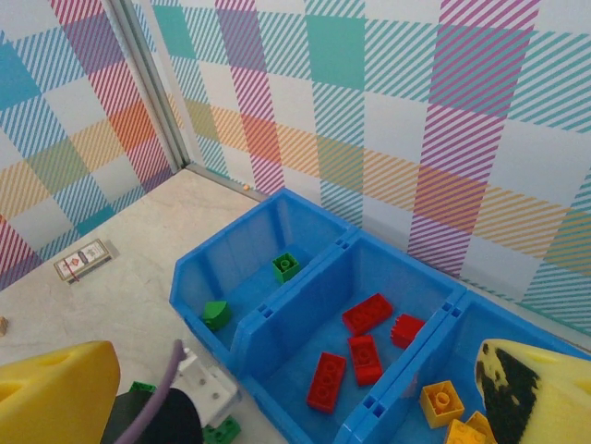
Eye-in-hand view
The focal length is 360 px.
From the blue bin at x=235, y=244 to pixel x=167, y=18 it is 0.436 m.
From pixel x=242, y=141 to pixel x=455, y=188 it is 0.420 m.
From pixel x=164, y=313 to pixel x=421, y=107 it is 0.475 m.
